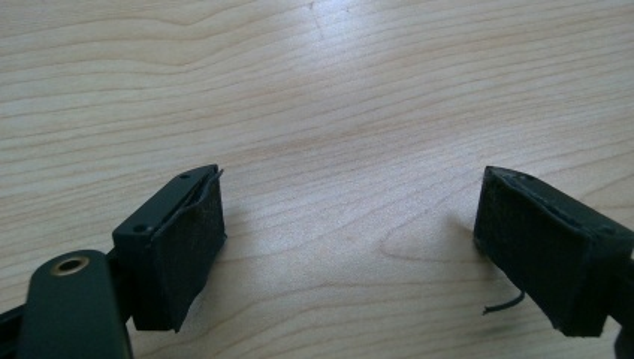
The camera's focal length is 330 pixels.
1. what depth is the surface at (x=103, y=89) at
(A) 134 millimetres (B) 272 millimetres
A
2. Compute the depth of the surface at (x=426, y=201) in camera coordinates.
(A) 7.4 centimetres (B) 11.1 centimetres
B
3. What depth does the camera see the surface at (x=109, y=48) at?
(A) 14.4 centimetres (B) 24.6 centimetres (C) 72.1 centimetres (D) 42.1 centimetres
A
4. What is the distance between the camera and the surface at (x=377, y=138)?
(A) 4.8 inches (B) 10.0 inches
A
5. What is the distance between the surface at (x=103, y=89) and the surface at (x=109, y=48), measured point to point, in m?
0.023 metres.
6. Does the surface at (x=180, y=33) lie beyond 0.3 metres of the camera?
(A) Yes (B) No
B
